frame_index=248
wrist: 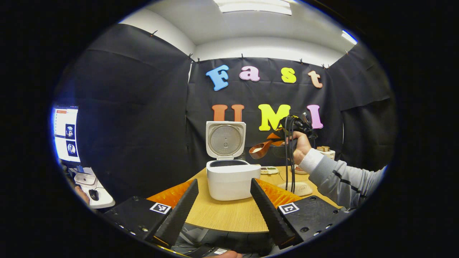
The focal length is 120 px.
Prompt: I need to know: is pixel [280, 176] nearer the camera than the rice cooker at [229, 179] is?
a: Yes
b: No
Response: b

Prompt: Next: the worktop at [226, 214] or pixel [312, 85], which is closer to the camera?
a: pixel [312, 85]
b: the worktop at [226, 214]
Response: b

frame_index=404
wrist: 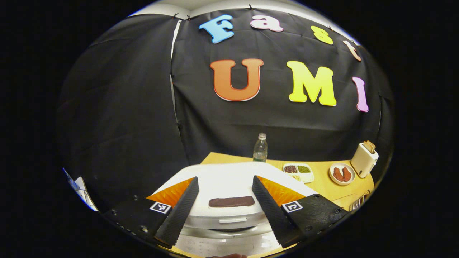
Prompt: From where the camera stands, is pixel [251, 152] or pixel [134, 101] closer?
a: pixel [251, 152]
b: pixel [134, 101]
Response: b

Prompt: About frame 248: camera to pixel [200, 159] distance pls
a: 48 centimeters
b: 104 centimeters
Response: b

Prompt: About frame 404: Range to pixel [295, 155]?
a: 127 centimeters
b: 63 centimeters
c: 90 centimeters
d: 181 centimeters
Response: b

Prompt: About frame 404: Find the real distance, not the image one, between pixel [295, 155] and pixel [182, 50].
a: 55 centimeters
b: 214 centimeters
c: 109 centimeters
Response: c

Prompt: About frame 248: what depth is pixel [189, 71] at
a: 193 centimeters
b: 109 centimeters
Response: b

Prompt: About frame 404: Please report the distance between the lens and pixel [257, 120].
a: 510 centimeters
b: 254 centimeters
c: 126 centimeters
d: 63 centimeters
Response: d

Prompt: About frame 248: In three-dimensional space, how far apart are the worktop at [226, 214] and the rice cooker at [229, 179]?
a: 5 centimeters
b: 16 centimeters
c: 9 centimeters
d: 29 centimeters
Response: b

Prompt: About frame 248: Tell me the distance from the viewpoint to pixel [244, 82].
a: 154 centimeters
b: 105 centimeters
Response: b

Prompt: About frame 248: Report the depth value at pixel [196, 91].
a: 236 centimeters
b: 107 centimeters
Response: b

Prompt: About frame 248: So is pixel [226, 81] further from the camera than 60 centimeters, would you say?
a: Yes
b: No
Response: a

